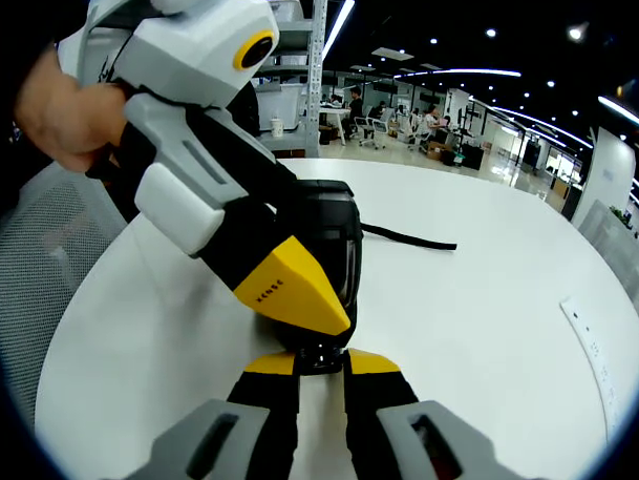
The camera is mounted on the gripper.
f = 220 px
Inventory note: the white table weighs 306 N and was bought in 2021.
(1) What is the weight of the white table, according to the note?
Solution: 306 N
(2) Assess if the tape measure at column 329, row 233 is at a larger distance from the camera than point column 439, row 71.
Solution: No
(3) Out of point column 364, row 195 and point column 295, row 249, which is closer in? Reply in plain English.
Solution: point column 295, row 249
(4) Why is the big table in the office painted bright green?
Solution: The table is actually white, not green.
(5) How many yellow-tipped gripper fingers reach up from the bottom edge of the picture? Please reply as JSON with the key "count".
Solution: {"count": 2}
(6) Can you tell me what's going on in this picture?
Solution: A hand holds a white, black and yellow gripper device over a white table, with the camera's own gripper closed on a black object and an open-plan office in the background.
